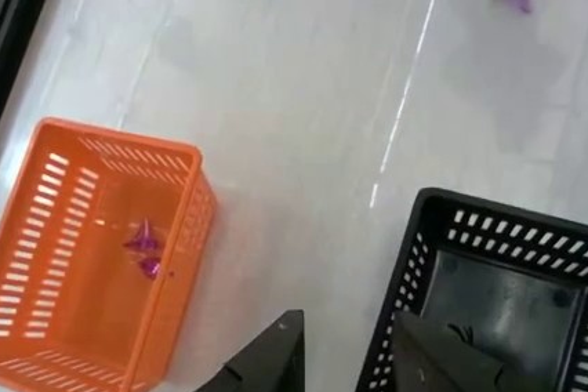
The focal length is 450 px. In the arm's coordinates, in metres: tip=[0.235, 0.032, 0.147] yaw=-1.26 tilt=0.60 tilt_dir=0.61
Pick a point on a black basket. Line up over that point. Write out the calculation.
Black basket: pixel (526, 331)
Spot straight below the gripper: (376, 341)
Error right in the image: about 0.077 m
Error up in the image: about 0.006 m
Image right, in the arm's axes = (cos(yaw), sin(yaw)) = (cos(-1.26), sin(-1.26)) = (0.306, -0.952)
Image up, in the arm's axes = (-sin(yaw), cos(yaw)) = (0.952, 0.306)
Move = error right * image right + error up * image up = 0.077 * (0.306, -0.952) + 0.006 * (0.952, 0.306) = (0.029, -0.071) m
New position = tip + move = (0.235, 0.032) + (0.029, -0.071) = (0.264, -0.039) m
Length of the move = sqrt(0.029^2 + (-0.071)^2) = 0.077 m
Lined up before the move (within 0.02 m)? 0.077 >= 0.02, so no
